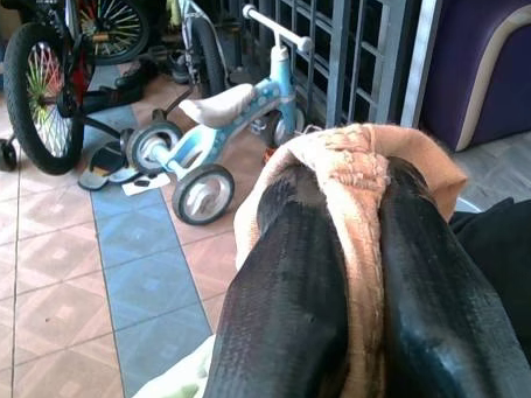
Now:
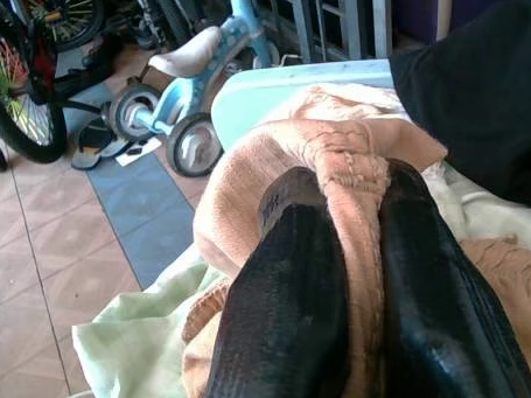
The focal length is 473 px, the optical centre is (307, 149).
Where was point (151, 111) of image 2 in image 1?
[168, 149]
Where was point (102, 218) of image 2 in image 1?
[93, 244]
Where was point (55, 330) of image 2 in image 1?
[15, 353]
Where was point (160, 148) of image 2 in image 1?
[168, 186]
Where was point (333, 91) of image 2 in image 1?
hidden
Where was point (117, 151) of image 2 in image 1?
[125, 178]
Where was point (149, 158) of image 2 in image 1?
[155, 193]
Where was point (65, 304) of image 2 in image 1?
[33, 326]
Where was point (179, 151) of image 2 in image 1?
[186, 196]
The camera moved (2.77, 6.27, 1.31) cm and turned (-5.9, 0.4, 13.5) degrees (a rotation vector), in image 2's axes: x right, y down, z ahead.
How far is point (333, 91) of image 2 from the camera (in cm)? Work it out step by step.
Same point in image 1: hidden, so can't triangulate
Estimated depth: about 35.4 cm
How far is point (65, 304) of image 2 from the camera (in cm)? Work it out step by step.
Same point in image 1: (33, 326)
Lens distortion: small
Corrected for the turn = (33, 326) rotated by (5.9, -0.4, -13.5) degrees = (81, 330)
Shift in y = 330 - 304 = 26 px
Pixels from centre = 330 - 149 = 181 px
Depth = (focal length * move down - pixels from centre * move ahead) / shift = (473 * 6.27 - 181 * 1.31) / 26 = (2965.71 - 237.11) / 26 = 2728.6 / 26 = 104.9 cm
